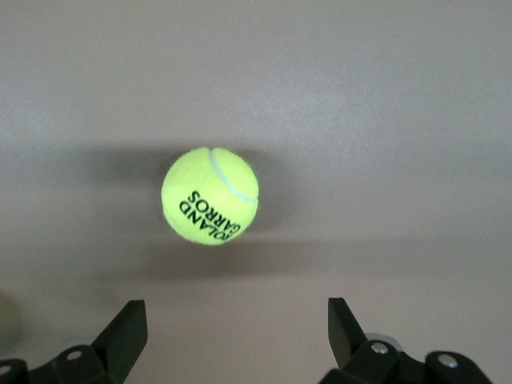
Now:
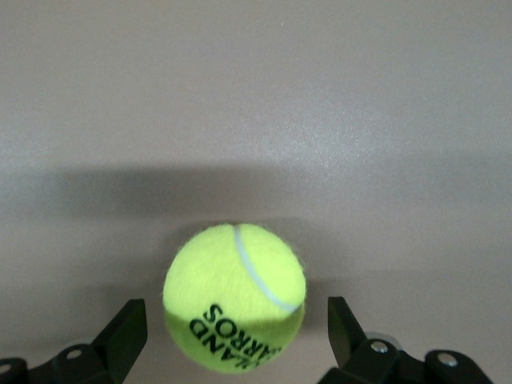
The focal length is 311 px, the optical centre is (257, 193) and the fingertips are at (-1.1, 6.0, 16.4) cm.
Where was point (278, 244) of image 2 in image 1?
[238, 159]
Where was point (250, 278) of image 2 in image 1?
[218, 175]
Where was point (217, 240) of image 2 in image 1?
[197, 154]
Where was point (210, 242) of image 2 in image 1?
[192, 156]
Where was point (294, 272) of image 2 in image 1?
[249, 176]
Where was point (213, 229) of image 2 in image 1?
[195, 149]
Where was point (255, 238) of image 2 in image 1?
[223, 154]
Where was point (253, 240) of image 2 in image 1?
[221, 155]
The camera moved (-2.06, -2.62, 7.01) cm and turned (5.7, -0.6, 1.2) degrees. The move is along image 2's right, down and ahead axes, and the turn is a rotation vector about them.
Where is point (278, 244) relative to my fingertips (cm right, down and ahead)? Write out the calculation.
In image 1: (238, 159)
Lens distortion: small
Without the rotation = (238, 159) rotated by (-5.7, 0.6, -1.2) degrees = (241, 190)
Shift in y = 190 - 244 = -54 px
Pixels from centre = 190 - 193 = -3 px
Depth = (focal length × move down - pixels from centre × move ahead) / shift = (311 × (-2.62) - (-3) × 7.01) / (-54) = (-814.82 - (-21.03)) / (-54) = -793.79 / (-54) = 14.7 cm
Right of the camera = (x - centre x) × depth / focal length = (278 - 257) × 14.7 / 311 = 1.0 cm
Down from the camera = (y - centre y) × depth / focal length = (244 - 193) × 14.7 / 311 = 2.4 cm
From the fingertips = (right, down, depth) - fingertips = (1.0, 2.4, 14.7) - (-1.1, 6.0, 16.4) = (2.1, -3.6, -1.7) cm
Would the fingertips close on that exact spot? no
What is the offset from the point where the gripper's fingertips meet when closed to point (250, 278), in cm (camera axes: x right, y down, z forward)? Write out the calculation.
In image 1: (218, 175)
Lens distortion: small
Without the rotation = (218, 175) rotated by (-5.7, 0.6, -1.2) degrees = (221, 207)
Shift in y = 207 - 278 = -71 px
Pixels from centre = 207 - 193 = 14 px
Depth = (focal length × move down - pixels from centre × move ahead) / shift = (311 × (-2.62) - 14 × 7.01) / (-71) = (-814.82 - 98.14) / (-71) = -912.96 / (-71) = 12.9 cm
Right of the camera = (x - centre x) × depth / focal length = (250 - 257) × 12.9 / 311 = -0.3 cm
Down from the camera = (y - centre y) × depth / focal length = (278 - 193) × 12.9 / 311 = 3.5 cm
From the fingertips = (right, down, depth) - fingertips = (-0.3, 3.5, 12.9) - (-1.1, 6.0, 16.4) = (0.8, -2.5, -3.5) cm
Would the fingertips close on that exact spot? no
